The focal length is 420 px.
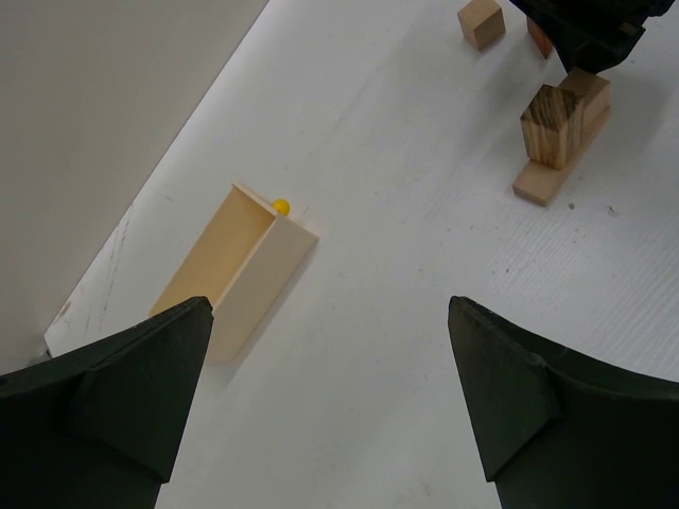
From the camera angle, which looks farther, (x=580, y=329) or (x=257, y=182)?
(x=257, y=182)

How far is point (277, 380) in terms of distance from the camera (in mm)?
418

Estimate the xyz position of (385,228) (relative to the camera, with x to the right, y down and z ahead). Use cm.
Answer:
(4.2, -3.1, 40.5)

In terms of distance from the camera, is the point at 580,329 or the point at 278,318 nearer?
the point at 580,329

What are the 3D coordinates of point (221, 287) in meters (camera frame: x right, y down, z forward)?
(-0.137, 0.031, 0.469)

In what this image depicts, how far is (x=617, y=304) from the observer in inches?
11.81

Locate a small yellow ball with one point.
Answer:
(279, 206)

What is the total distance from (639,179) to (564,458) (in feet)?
1.058

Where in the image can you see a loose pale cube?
(481, 20)

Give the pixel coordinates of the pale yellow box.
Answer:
(239, 270)

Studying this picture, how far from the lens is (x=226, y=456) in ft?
1.391

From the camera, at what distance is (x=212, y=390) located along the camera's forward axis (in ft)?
1.487

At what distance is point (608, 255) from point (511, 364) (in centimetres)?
27.4

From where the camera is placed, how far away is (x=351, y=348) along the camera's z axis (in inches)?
15.33

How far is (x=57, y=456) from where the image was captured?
71 millimetres

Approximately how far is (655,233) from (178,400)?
335 mm

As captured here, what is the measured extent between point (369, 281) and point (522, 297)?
0.136 metres

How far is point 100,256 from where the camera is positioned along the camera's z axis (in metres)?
0.611

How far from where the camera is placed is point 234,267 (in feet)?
1.535

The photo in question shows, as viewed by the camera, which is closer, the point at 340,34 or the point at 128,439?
the point at 128,439
